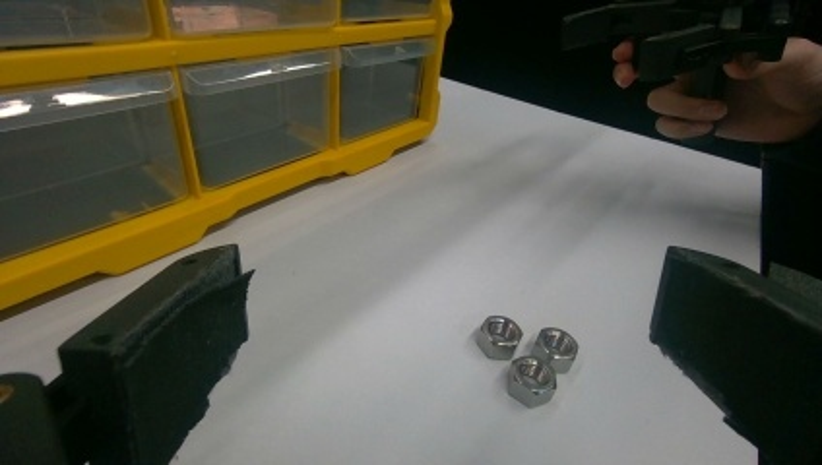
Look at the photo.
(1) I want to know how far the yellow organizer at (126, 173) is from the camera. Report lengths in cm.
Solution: 23.5 cm
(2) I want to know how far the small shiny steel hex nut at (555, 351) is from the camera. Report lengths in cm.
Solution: 21.7 cm
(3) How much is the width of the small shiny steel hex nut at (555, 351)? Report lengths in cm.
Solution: 2.0 cm
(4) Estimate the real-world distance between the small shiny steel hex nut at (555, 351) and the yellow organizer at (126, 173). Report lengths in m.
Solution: 0.254 m
